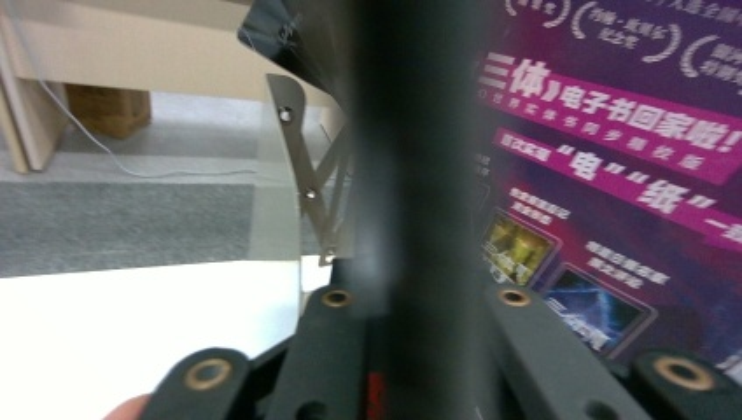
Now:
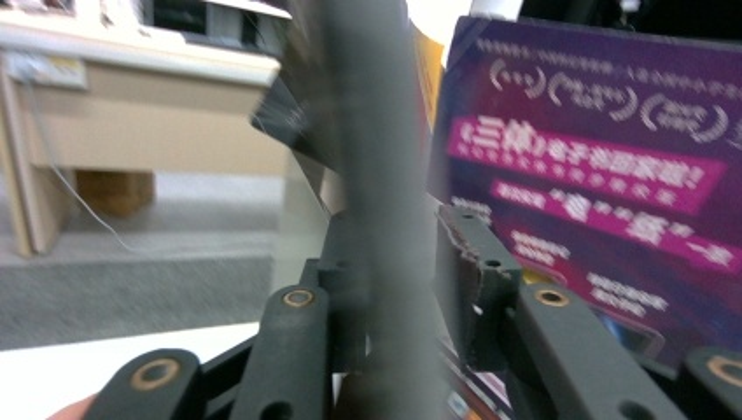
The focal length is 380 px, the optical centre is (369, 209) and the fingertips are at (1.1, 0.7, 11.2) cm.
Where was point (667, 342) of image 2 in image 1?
[658, 319]
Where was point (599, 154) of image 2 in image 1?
[621, 106]
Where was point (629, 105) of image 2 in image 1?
[667, 46]
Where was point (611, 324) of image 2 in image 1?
[603, 295]
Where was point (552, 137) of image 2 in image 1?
[568, 81]
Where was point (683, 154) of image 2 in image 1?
[722, 113]
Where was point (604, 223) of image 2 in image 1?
[613, 185]
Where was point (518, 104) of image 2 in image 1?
[534, 35]
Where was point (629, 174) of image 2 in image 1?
[652, 131]
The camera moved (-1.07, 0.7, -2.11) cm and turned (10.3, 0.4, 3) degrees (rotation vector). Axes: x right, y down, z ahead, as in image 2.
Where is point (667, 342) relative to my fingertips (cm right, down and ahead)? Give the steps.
Same point in image 1: (658, 319)
Lens distortion: small
With the camera's turn undone = (658, 319) rotated by (-10.3, -0.4, -3) degrees = (681, 380)
Shift in y = 380 - 342 = 38 px
Pixels from centre = 380 - 209 = 171 px
Depth = (focal length * move down - pixels from centre * move ahead) / shift = (380 * 0.7 - 171 * (-2.11)) / 38 = (266 - (-360.81)) / 38 = 626.81 / 38 = 16.5 cm
Right of the camera ~ 13.1 cm
Down from the camera ~ 5.8 cm
From the fingertips = (right, down, depth) - fingertips = (13.1, 5.8, 16.5) - (1.1, 0.7, 11.2) = (12.0, 5.1, 5.3) cm
Between the fingers? no
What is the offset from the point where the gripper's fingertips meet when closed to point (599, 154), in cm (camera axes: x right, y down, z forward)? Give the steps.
Same point in image 1: (621, 106)
Lens distortion: small, but there's too little parallax to triangulate reliably
Depth by eye ~ 18.7 cm
Right of the camera = (x - centre x) * depth / focal length = (599 - 369) * 18.7 / 380 = 11.3 cm
Down from the camera = (y - centre y) * depth / focal length = (154 - 209) * 18.7 / 380 = -2.7 cm
From the fingertips = (right, down, depth) - fingertips = (11.3, -2.7, 18.7) - (1.1, 0.7, 11.2) = (10.2, -3.4, 7.5) cm
Between the fingers? no
